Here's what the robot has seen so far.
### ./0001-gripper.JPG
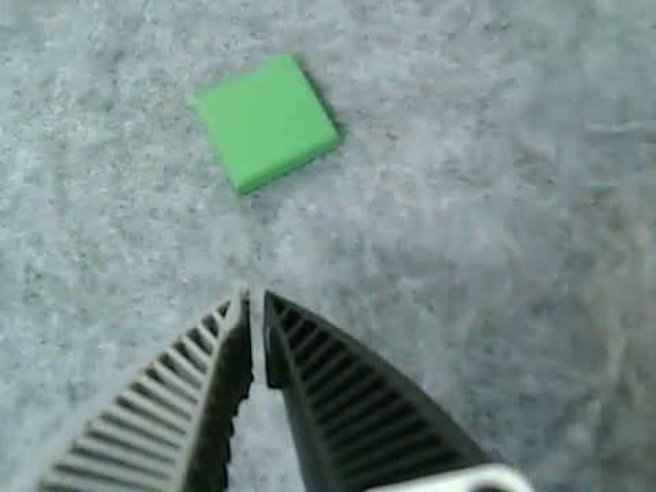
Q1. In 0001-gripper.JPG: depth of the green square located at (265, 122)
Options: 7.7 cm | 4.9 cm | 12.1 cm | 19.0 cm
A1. 19.0 cm

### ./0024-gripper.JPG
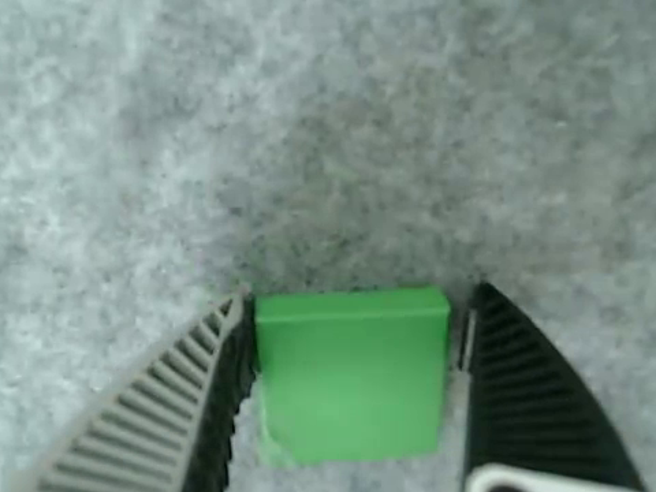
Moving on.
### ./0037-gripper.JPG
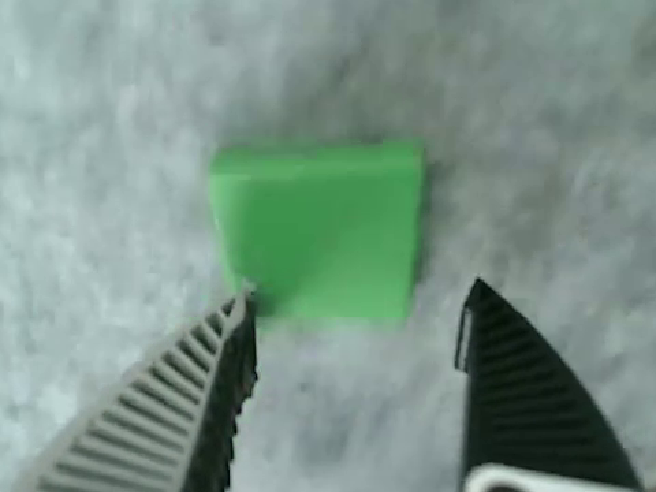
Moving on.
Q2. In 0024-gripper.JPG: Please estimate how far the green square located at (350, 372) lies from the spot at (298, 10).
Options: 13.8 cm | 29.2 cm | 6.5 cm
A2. 6.5 cm

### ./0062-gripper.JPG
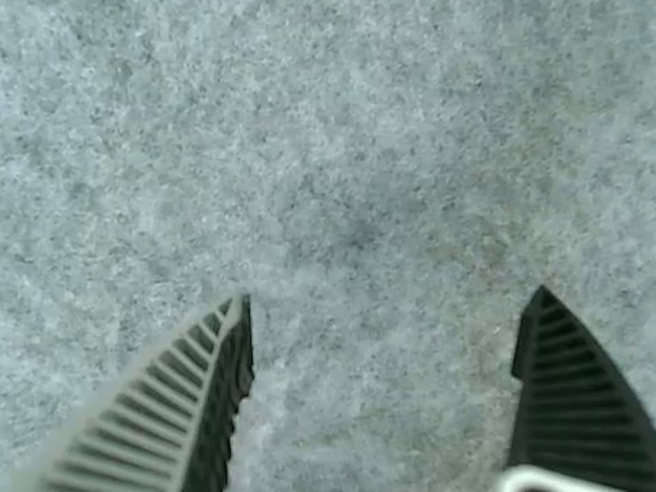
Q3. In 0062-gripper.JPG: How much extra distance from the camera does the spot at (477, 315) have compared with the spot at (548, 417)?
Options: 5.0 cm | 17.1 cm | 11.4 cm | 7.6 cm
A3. 11.4 cm

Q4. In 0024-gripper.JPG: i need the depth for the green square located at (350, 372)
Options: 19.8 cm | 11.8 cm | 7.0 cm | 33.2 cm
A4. 11.8 cm

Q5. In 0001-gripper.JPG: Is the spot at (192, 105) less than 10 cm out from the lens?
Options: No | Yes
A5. No

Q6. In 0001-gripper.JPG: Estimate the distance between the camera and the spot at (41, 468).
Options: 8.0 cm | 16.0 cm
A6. 8.0 cm

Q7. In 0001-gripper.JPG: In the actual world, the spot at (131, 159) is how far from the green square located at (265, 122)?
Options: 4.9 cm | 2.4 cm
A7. 4.9 cm

